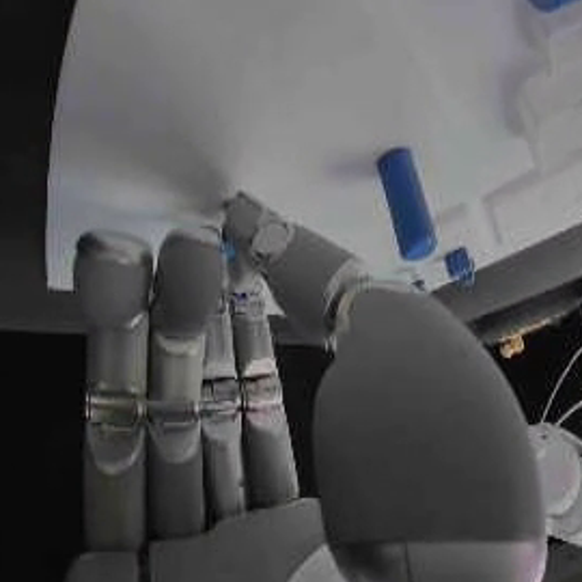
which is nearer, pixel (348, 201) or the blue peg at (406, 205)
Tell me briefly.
Closer: the blue peg at (406, 205)
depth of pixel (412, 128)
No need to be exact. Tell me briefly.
Roughly 5 inches.
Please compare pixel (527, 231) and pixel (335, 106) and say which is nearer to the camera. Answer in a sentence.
The nearer one is pixel (335, 106).
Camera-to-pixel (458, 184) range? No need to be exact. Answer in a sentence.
I'd say 6 inches.
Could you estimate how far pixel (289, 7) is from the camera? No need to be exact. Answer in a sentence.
The depth is 3 inches.
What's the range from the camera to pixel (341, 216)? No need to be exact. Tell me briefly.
Roughly 7 inches from the viewpoint.
